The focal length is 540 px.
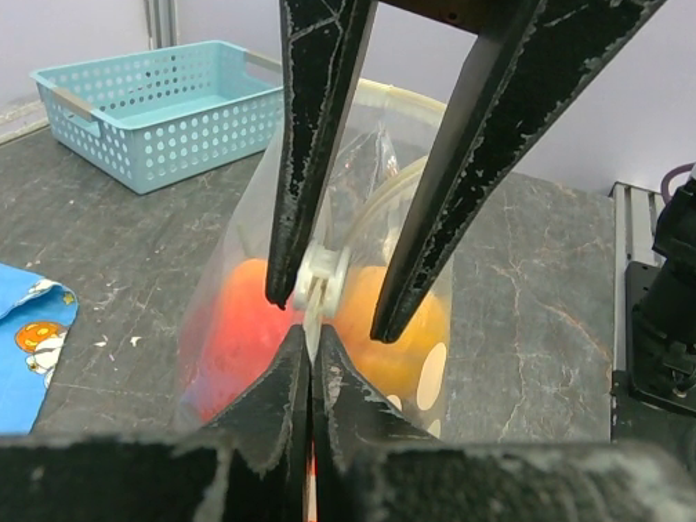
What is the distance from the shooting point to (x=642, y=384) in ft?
1.416

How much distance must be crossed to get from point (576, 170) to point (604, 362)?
14.83 inches

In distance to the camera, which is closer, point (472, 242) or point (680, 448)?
point (680, 448)

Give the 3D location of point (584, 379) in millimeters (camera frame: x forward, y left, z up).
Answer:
(440, -190, -95)

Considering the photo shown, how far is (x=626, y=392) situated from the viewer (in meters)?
0.432

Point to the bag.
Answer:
[267, 210]

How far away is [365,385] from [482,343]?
14.87 inches

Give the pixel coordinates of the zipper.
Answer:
[321, 279]

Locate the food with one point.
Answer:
[240,327]

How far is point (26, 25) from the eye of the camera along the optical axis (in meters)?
0.668

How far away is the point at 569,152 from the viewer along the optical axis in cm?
74.6

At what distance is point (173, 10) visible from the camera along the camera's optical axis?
858mm

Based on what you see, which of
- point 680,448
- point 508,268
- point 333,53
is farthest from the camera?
point 508,268

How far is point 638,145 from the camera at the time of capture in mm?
715

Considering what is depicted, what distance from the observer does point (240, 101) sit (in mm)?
617

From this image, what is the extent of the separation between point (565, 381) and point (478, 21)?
36.9cm

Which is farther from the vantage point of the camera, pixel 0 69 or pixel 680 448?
pixel 0 69

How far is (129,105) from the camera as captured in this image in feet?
2.375

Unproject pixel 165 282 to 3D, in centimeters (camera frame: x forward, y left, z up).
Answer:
(46.8, 16.2, -1.9)

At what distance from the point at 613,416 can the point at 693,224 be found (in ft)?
0.512
